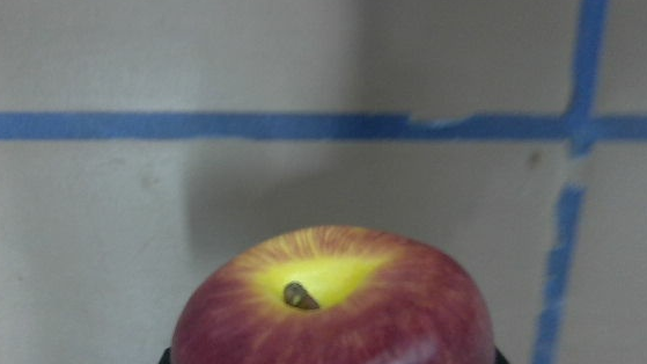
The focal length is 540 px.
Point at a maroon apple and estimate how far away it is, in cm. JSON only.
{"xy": [335, 336], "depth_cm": 11.6}
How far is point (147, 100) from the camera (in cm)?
19.1
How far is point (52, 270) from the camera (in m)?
0.206
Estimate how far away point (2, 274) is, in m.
0.206
